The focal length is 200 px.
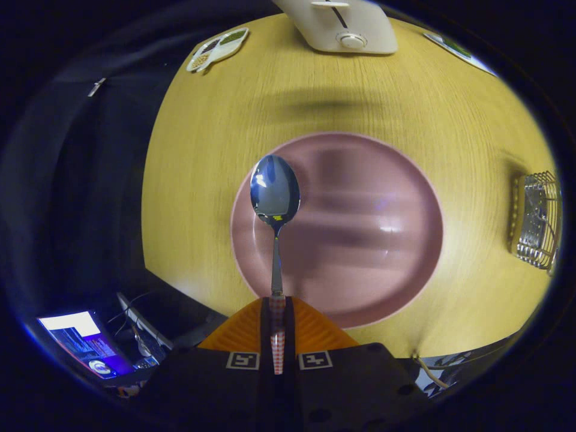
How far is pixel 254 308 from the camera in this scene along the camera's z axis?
0.113 m

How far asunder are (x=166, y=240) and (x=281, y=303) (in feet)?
0.949

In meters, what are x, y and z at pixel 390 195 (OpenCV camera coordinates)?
(0.095, -0.023, 0.163)

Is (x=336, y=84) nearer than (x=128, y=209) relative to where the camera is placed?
Yes

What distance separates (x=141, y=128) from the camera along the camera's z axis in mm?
543

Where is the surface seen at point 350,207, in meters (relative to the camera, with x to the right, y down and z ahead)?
(0.060, -0.010, 0.181)

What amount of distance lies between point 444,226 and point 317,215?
125 millimetres

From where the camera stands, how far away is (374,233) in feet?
0.567

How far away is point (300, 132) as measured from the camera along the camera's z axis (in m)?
0.202

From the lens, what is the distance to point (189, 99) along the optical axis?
0.280m

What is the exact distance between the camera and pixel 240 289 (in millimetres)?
244

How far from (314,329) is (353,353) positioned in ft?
0.111

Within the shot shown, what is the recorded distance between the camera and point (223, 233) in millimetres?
250

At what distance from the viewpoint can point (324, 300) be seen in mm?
190

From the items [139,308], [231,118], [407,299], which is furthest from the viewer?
[139,308]

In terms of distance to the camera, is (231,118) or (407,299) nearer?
(407,299)

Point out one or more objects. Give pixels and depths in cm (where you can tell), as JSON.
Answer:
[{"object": "pink plate", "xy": [389, 270], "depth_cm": 16.5}, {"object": "wire cutlery holder", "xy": [536, 219]}, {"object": "small divided dish", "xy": [218, 47]}, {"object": "steel spoon", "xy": [275, 191]}, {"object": "cream appliance", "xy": [338, 24]}, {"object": "lit screen", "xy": [83, 341]}]

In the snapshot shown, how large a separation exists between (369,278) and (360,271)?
0.043 feet
